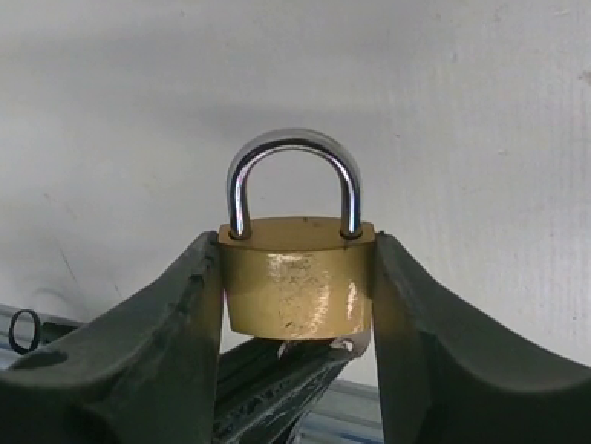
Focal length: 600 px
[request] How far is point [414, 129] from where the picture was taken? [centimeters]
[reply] 25.8 cm
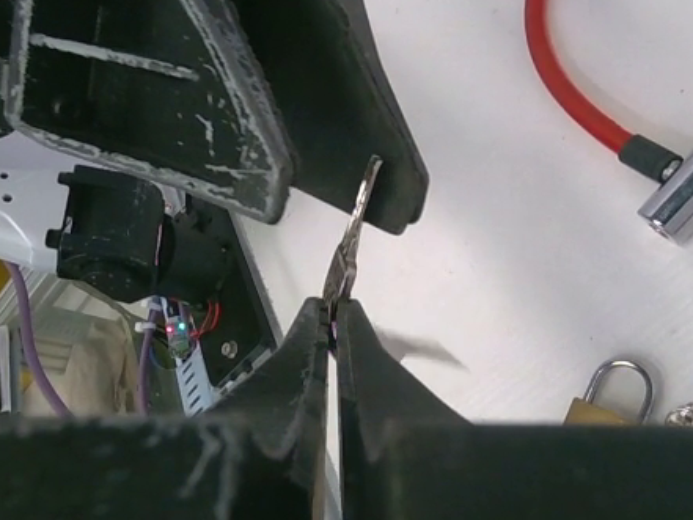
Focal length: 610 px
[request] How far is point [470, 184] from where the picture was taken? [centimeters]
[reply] 38.7 cm
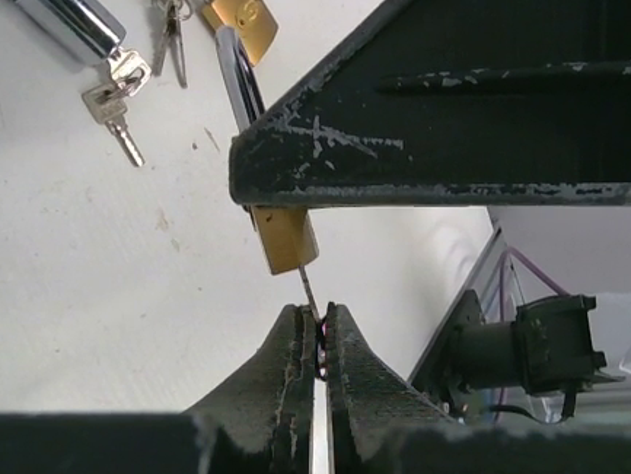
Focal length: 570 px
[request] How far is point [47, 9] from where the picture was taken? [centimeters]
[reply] 23.7 cm
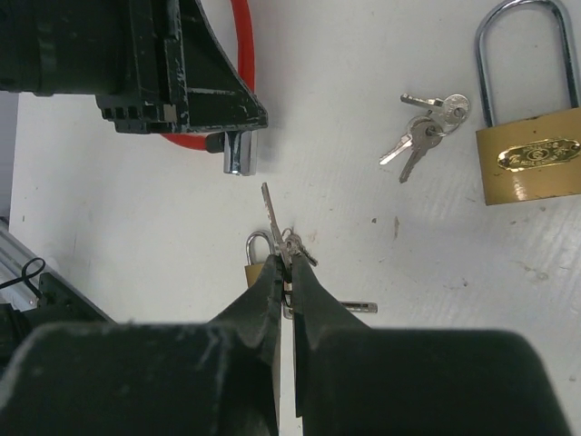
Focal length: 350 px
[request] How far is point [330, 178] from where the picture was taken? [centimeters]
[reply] 27.1 cm
